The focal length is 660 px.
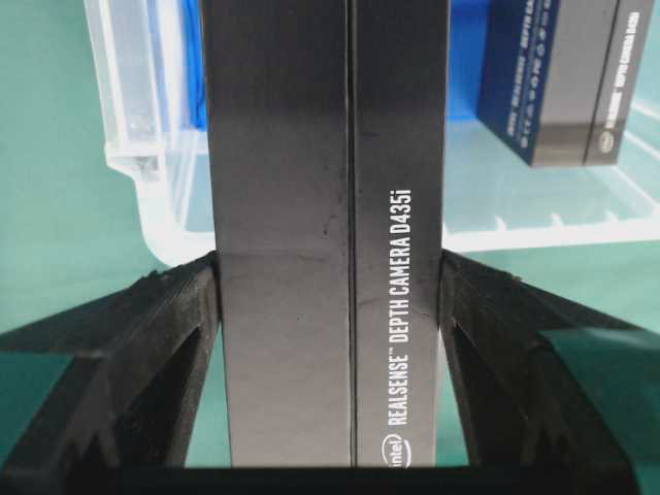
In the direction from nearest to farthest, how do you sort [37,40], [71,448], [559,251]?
[71,448]
[37,40]
[559,251]

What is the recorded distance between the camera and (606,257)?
0.548 m

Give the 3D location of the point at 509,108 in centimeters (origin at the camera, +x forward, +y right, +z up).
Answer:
(38.5, 11.1, 7.9)

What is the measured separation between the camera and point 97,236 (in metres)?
0.468

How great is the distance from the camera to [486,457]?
0.125 meters

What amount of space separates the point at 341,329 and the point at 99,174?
33.2 centimetres

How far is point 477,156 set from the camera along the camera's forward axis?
1.317 ft

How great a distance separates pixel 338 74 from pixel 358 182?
2.4 centimetres

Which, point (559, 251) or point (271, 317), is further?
point (559, 251)

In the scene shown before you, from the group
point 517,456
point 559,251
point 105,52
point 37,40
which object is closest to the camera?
point 517,456

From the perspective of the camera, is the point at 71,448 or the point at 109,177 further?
the point at 109,177

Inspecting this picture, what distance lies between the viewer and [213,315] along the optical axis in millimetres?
160

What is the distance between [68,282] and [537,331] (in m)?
0.439

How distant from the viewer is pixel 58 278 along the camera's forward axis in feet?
1.573

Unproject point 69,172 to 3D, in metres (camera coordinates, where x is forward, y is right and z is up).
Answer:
(0.441, -0.168, 0.047)

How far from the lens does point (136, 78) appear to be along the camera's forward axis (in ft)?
0.879

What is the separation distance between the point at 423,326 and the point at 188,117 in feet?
0.873

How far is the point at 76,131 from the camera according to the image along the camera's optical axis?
1.405ft

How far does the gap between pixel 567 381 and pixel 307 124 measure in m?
0.080

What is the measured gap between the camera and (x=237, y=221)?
0.151 metres

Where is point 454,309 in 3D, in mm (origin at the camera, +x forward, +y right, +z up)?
(142, 29, -15)

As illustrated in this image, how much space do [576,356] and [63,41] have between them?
38.7 centimetres

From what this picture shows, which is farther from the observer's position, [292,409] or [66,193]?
[66,193]
